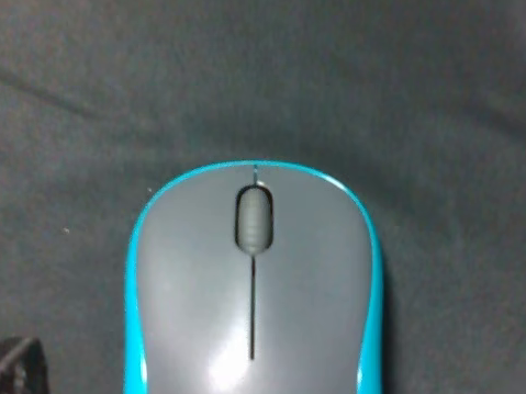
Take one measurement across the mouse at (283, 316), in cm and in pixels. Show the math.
Actual span ~ 5.4 cm
Edge pixels: (125, 316), (382, 316)
Span in the image = 382 - 125 = 257 px
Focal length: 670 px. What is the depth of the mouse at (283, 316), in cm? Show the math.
Distance = focal length * actual span / span in the image = 670 * 5.4 / 257 = 14.1 cm
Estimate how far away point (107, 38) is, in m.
0.181
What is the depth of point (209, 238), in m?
0.142
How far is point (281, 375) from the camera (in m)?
0.130
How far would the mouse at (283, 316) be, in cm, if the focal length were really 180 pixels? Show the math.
Distance = focal length * actual span / span in the image = 180 * 5.4 / 257 = 3.8 cm
